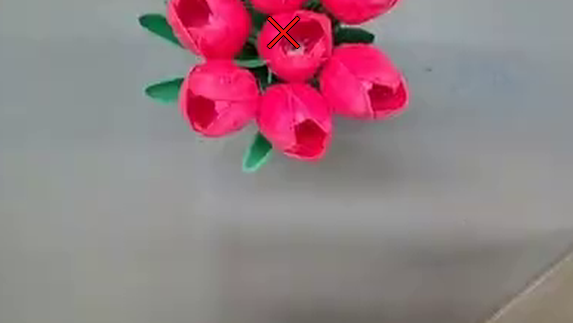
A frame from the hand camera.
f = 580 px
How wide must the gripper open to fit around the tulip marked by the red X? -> 3.3 cm
